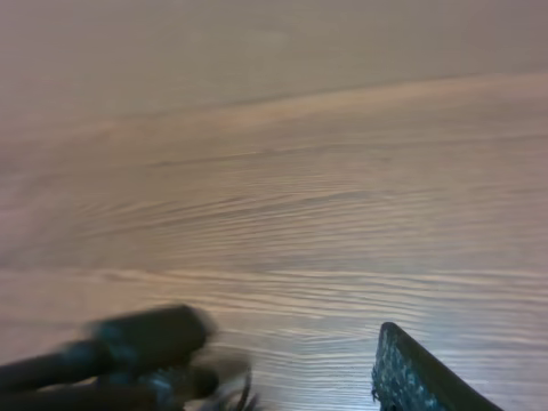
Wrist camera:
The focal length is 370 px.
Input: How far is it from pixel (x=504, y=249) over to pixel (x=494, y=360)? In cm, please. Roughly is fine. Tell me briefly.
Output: From pixel (x=504, y=249) to pixel (x=494, y=360) it is 12 cm.
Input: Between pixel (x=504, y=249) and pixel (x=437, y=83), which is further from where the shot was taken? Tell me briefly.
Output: Between pixel (x=504, y=249) and pixel (x=437, y=83), the one that lies farther from the camera is pixel (x=437, y=83).
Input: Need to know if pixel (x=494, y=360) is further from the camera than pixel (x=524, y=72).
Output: no
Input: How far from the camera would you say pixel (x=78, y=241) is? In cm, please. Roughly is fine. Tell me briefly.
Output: Measured from the camera, pixel (x=78, y=241) is 55 cm away.
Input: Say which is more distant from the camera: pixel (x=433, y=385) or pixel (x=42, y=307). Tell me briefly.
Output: Seen from the camera, of pixel (x=433, y=385) and pixel (x=42, y=307) the further one is pixel (x=42, y=307).
